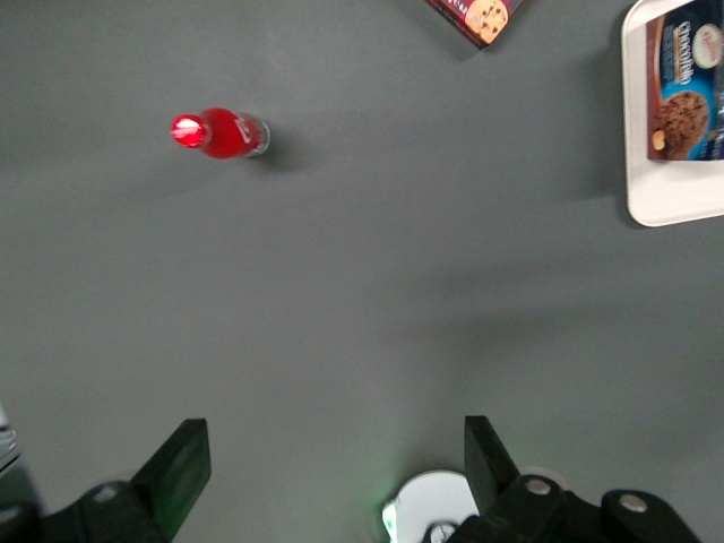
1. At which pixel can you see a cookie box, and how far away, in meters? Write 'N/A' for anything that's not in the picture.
column 684, row 85, 0.460 m
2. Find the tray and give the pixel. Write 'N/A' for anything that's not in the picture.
column 680, row 187
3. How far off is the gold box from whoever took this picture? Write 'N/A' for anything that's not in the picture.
N/A
